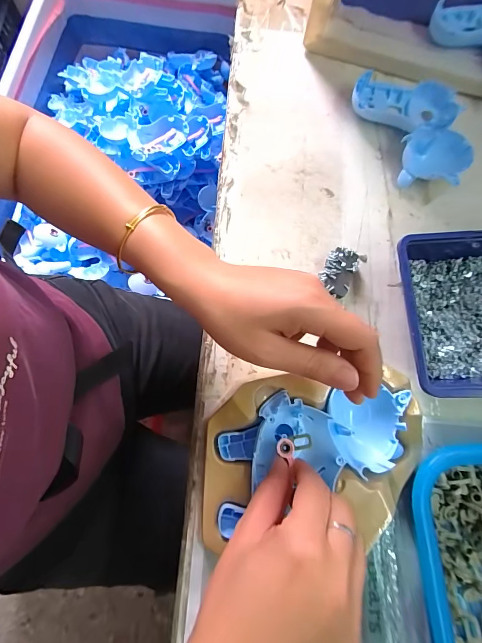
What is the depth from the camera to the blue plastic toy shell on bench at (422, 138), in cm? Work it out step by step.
Opposite edges: (369, 71), (434, 180)
Real span across the line of sight ≈ 14.6 cm
Span in the image = √((434 − 369)² + (180 − 71)²) = 127 px
Focal length ≈ 340 px
Depth = focal length × real span ÷ span in the image = 340 × 14.6 ÷ 127 = 39.1 cm
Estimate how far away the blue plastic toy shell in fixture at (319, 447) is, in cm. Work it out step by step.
Opposite edges: (219, 507), (406, 429)
Real span across the line of sight ≈ 16.5 cm
Span in the image = √((406 − 219)² + (507 − 429)²) = 203 px
Depth = focal length × real span ÷ span in the image = 340 × 16.5 ÷ 203 = 27.6 cm
